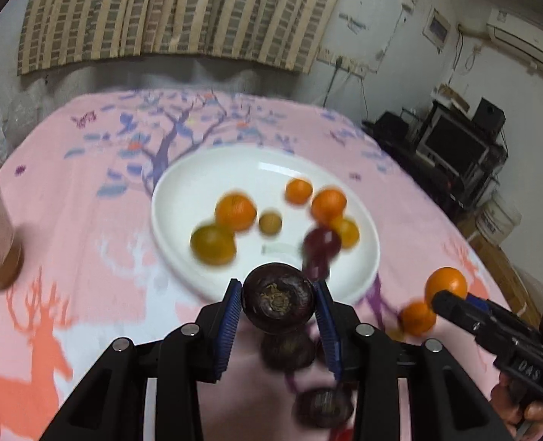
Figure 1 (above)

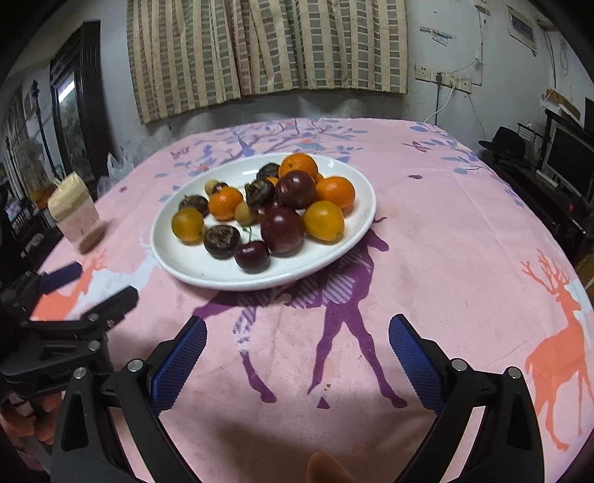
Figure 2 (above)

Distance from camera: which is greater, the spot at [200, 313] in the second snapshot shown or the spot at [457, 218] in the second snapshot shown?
It's the spot at [457, 218] in the second snapshot shown.

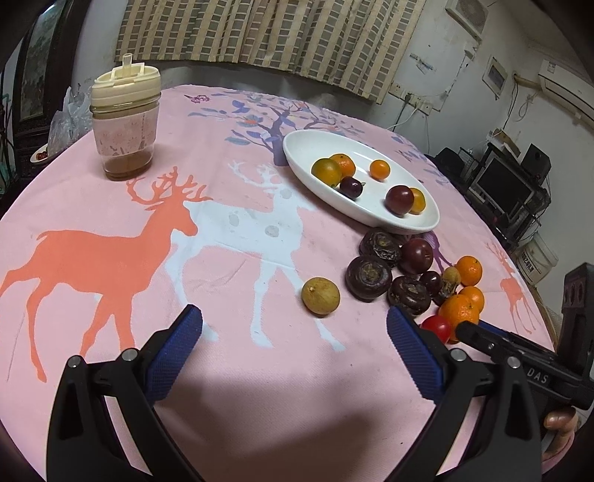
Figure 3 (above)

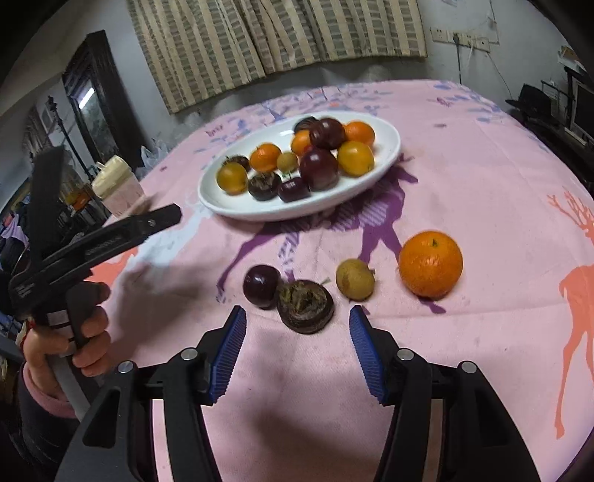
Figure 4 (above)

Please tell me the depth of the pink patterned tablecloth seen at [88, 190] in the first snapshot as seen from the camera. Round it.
Roughly 0.23 metres.

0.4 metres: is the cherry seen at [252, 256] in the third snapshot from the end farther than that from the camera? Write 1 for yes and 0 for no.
0

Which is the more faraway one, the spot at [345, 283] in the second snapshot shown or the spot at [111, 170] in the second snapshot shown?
The spot at [111, 170] in the second snapshot shown sits farther back.

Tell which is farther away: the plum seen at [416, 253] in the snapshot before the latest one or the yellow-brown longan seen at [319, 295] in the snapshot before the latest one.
The plum sits farther back.

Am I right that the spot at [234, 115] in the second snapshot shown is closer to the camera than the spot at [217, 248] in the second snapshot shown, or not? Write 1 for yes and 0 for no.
0

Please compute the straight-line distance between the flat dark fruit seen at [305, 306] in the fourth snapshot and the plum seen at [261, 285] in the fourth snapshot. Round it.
Just about 0.03 metres.

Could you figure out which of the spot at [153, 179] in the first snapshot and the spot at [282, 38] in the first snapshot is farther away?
The spot at [282, 38] in the first snapshot is the more distant one.

